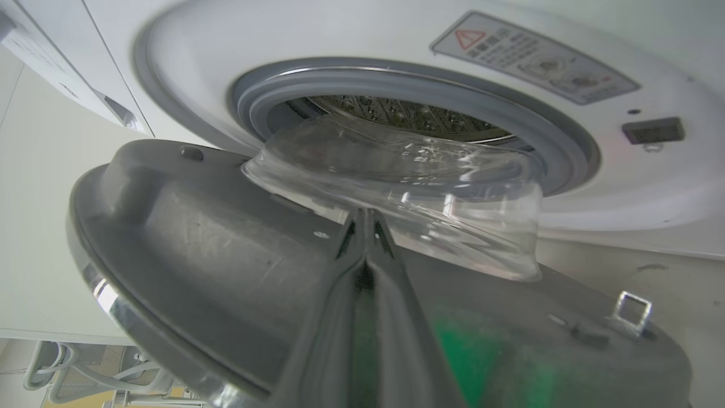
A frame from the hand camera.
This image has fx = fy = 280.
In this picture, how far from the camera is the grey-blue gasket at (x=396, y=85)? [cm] 16.3
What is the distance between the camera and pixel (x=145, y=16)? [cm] 13.8
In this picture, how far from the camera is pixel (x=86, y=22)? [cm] 15.0
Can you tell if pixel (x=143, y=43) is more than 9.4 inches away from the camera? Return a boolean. false
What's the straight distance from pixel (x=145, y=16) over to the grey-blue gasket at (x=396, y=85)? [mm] 136
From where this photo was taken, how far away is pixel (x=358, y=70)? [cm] 15.9
